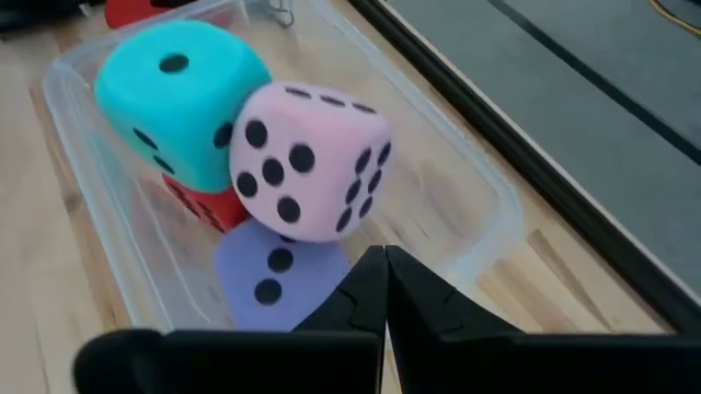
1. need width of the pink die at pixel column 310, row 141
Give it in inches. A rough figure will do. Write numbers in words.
Four inches.
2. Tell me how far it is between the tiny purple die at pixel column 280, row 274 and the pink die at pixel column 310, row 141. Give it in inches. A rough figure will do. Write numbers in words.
Four inches.
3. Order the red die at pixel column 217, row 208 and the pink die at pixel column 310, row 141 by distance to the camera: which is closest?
The pink die.
